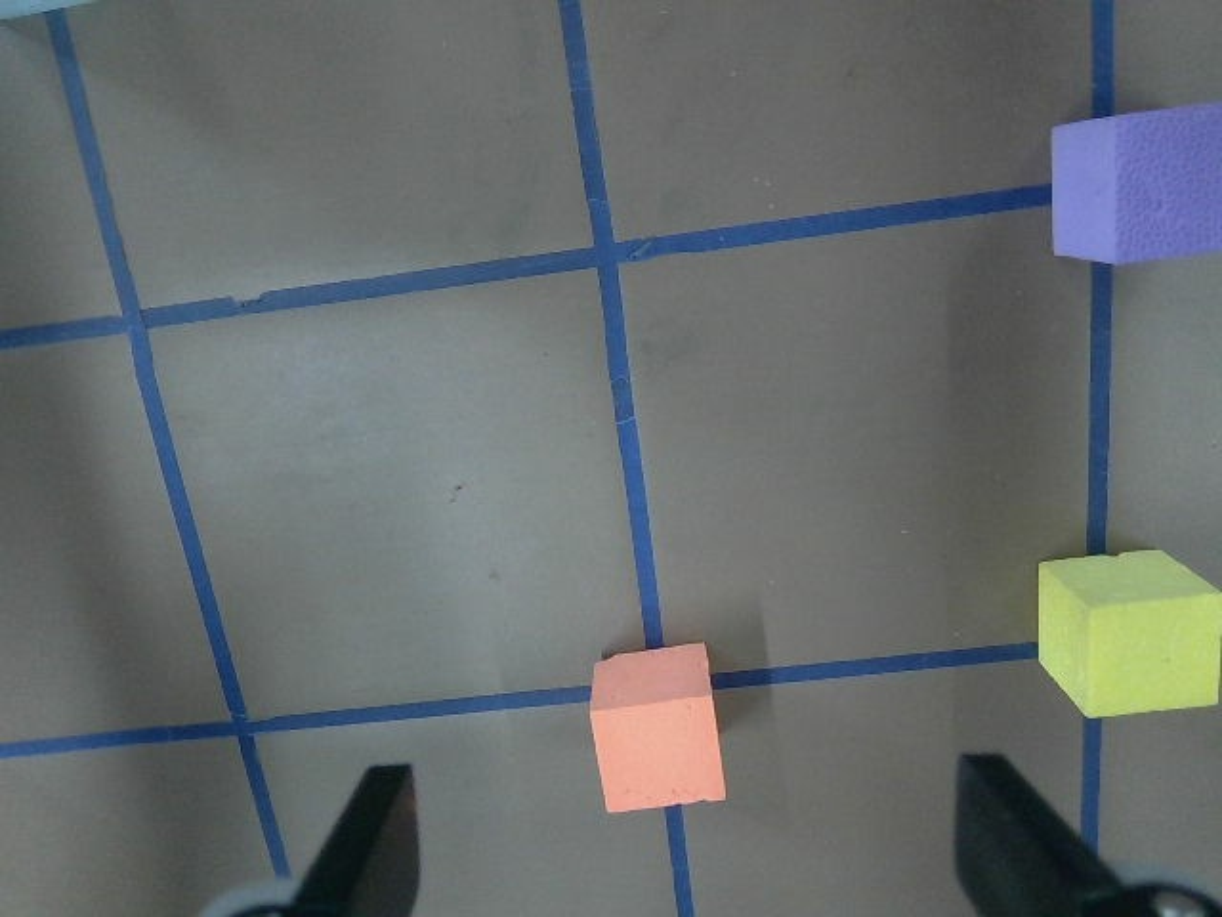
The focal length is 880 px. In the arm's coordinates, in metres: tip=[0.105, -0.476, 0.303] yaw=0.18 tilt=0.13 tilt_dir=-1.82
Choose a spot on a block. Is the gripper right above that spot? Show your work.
Block: at (652, 698)
Spot straight below the gripper: (672, 444)
Gap right in the picture ≈ -0.011 m
Gap up in the picture ≈ -0.121 m
Picture right, in the arm's axes = (cos(yaw), sin(yaw)) = (cos(0.18), sin(0.18)) = (0.984, 0.179)
Picture up, in the arm's axes = (-sin(yaw), cos(yaw)) = (-0.179, 0.984)
Move = gap right × picture right + gap up × picture up = -0.011 × (0.984, 0.179) + (-0.121) × (-0.179, 0.984) = (0.011, -0.121) m
Target = tip + move = (0.105, -0.476) + (0.011, -0.121) = (0.116, -0.597) m
Length of the move = √(0.011² + (-0.121)²) = 0.121 m
Lined up (within 0.02 m)? 0.121 ≥ 0.02, so no
